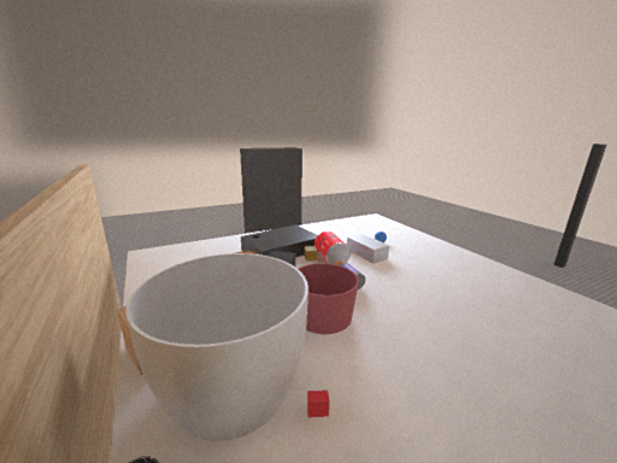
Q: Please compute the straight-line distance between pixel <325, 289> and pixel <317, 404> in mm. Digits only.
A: 290
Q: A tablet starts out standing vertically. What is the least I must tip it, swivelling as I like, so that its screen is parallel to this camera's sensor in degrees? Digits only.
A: 20
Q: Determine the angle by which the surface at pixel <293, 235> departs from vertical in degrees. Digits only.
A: 90
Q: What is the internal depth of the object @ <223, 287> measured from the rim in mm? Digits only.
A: 169
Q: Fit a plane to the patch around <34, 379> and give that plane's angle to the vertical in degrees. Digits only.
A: 0
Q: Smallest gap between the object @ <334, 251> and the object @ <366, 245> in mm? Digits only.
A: 39
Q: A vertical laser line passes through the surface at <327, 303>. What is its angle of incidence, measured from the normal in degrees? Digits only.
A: 86
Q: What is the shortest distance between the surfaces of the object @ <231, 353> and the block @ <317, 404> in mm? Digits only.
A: 23
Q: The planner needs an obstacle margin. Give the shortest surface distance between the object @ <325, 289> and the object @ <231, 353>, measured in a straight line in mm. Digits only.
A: 60
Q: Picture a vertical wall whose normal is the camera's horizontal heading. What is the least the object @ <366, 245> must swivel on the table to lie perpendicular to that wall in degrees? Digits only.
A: 33
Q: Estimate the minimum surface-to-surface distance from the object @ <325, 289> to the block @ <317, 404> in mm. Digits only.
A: 148
